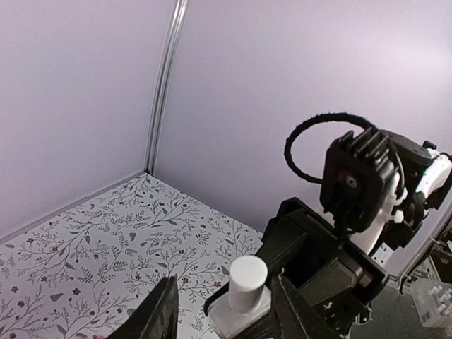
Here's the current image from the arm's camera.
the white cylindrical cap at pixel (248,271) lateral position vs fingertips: right: 0.010 meters
